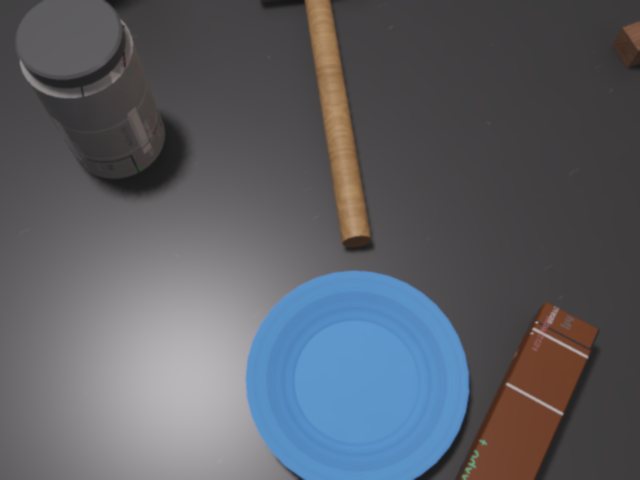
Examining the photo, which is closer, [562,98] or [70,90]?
[70,90]

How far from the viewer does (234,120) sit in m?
0.678

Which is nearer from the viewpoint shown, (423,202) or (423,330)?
(423,330)

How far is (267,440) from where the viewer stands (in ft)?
1.795

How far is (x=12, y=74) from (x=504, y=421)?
21.23 inches

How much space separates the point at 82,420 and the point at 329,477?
198 millimetres

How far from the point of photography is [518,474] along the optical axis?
525 millimetres

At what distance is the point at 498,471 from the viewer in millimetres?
526

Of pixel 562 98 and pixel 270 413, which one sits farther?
pixel 562 98

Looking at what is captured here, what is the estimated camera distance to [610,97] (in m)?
0.689

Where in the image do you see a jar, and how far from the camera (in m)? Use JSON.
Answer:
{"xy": [91, 84], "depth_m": 0.531}

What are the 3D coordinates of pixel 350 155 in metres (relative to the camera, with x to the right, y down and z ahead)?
(0.026, -0.073, 0.636)

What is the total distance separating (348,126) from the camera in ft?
2.131

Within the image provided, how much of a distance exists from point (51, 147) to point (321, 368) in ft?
1.042

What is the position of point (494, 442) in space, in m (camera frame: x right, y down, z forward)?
(0.127, 0.147, 0.534)

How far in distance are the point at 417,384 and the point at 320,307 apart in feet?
0.322

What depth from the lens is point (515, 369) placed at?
0.554m

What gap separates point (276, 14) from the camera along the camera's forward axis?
0.725 m
